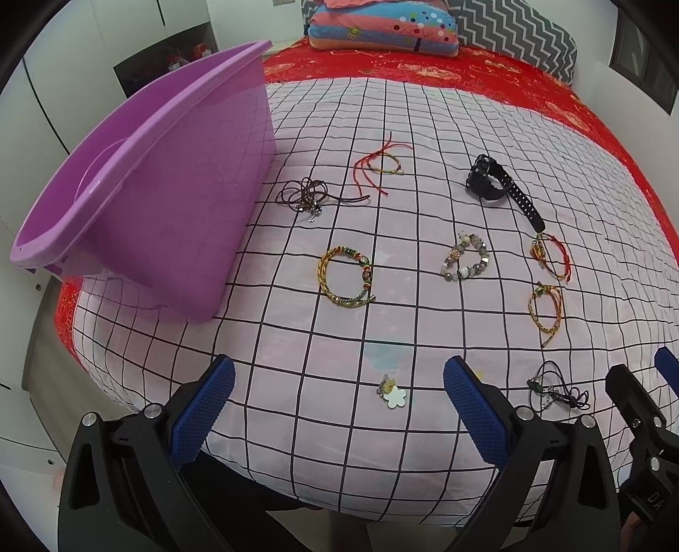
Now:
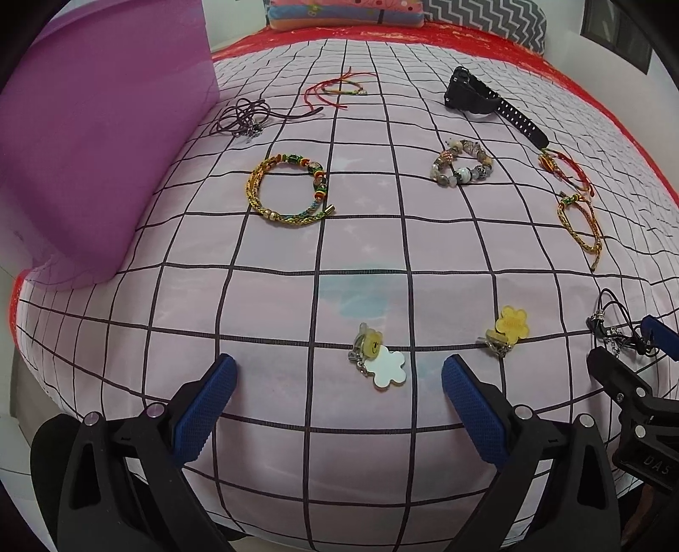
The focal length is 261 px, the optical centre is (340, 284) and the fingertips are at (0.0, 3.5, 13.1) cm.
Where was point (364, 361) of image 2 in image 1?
[384, 394]
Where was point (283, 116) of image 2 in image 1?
[337, 198]
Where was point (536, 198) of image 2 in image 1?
[513, 291]
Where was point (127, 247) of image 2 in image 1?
[221, 298]
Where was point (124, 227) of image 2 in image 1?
[218, 282]
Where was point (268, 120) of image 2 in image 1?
[325, 198]
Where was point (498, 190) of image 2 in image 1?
[487, 284]
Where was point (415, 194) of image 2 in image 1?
[427, 288]
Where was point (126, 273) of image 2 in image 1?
[223, 320]
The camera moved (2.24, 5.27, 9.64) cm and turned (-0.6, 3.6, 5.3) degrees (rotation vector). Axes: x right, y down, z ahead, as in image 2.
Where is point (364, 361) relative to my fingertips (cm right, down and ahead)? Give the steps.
In image 1: (384, 394)
Lens distortion: too large to triangulate
Estimated depth ≈ 11.1 cm
Right of the camera = (x - centre x) * depth / focal length = (364 - 340) * 11.1 / 261 = 1.0 cm
Down from the camera = (y - centre y) * depth / focal length = (361 - 284) * 11.1 / 261 = 3.3 cm
Offset = (right, down, depth) - fingertips = (1.0, 3.3, 11.1) - (0.0, 3.5, 13.1) = (1.0, -0.2, -2.0) cm
Would the fingertips close on that exact spot? yes
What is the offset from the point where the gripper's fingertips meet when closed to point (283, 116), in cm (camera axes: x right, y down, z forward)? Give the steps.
In image 1: (337, 198)
Lens distortion: too large to triangulate
Estimated depth ≈ 20.6 cm
Right of the camera ≈ -5.4 cm
Down from the camera ≈ -16.0 cm
Offset = (right, down, depth) - fingertips = (-5.4, -16.0, 20.6) - (0.0, 3.5, 13.1) = (-5.4, -19.5, 7.5) cm
Would the fingertips close on that exact spot? no
